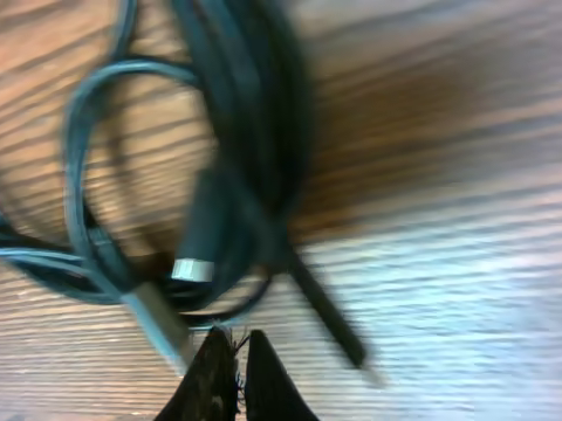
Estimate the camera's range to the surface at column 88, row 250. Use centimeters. Approximately 12.0 centimeters.
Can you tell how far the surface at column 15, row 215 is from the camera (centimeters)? 13.9 centimeters.
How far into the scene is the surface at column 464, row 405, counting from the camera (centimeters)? Its depth is about 12.1 centimeters.
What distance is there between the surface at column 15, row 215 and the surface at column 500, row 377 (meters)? Roughly 0.174 meters.
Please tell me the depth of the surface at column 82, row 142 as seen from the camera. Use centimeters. Roughly 11.5 centimeters.
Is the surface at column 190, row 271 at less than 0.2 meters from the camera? yes
